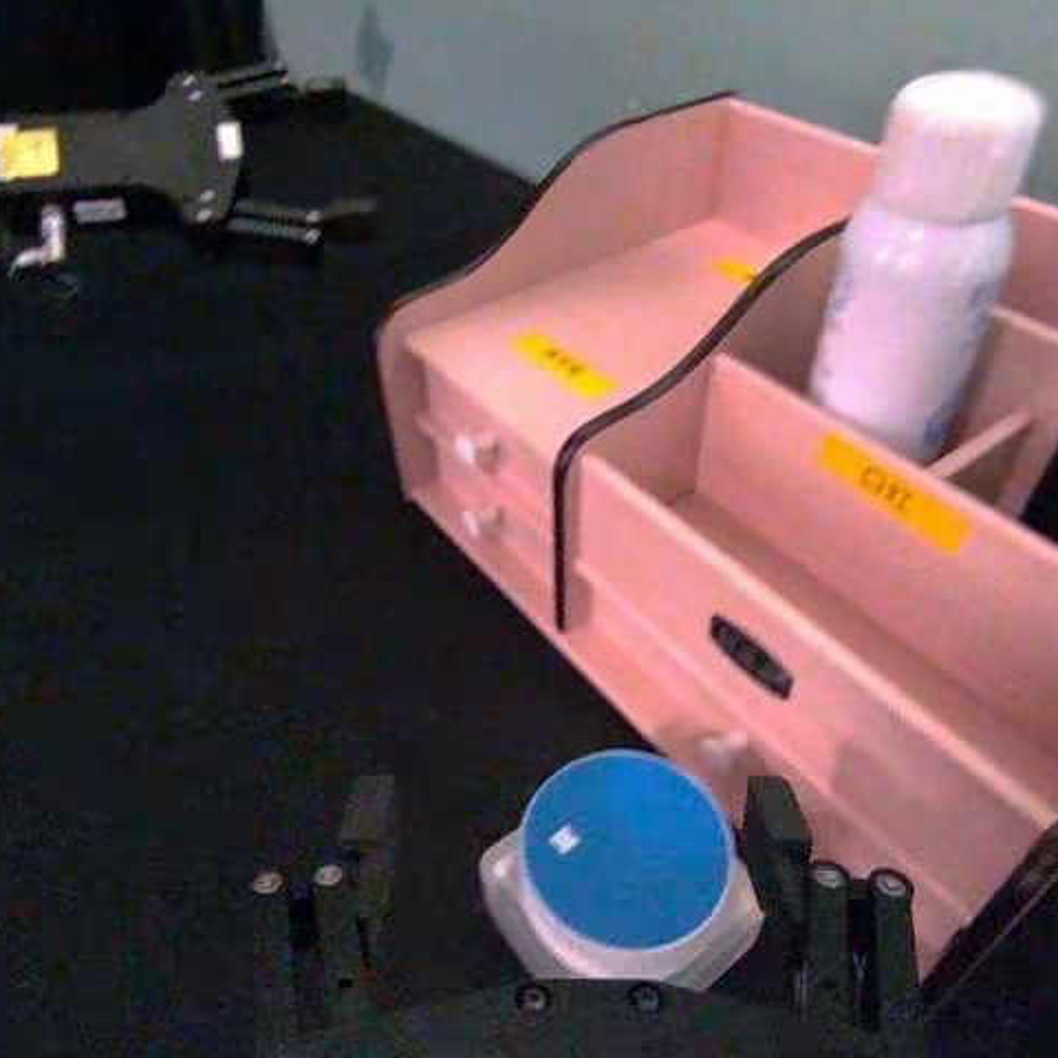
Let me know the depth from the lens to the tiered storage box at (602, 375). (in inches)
Approx. 12.6 inches.
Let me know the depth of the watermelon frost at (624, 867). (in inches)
Approx. 8.4 inches.
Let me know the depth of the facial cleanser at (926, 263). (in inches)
Approx. 8.9 inches.
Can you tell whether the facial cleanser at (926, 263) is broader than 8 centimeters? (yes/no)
No.
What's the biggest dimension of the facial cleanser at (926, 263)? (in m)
Approx. 0.096 meters.
